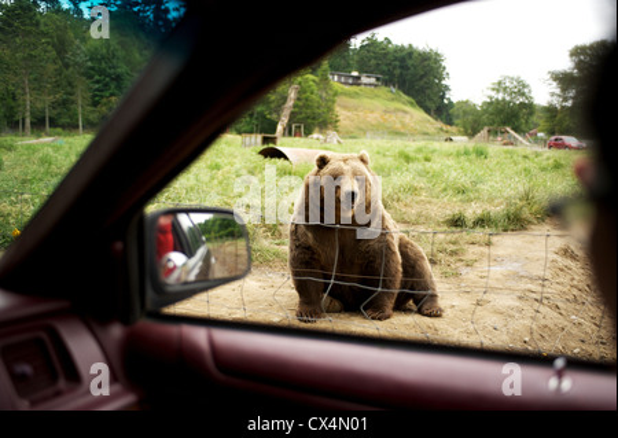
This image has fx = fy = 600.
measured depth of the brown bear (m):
4.48
